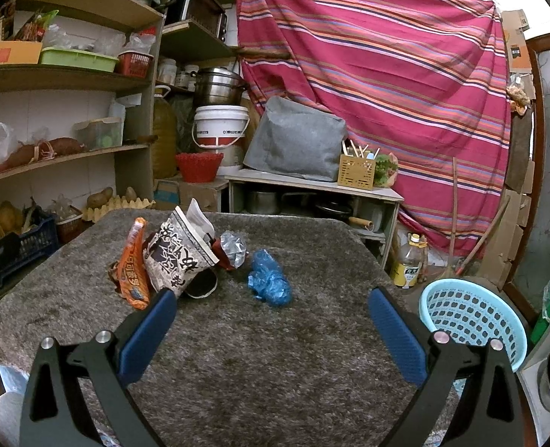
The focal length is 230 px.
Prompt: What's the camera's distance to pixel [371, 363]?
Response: about 21.9 cm

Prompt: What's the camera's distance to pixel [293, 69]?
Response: about 110.4 cm

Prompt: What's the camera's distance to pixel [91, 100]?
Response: about 68.4 cm

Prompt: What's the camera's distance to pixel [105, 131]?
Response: about 66.7 cm

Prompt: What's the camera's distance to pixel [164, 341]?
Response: about 23.5 cm

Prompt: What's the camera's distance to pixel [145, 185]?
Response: about 93.5 cm

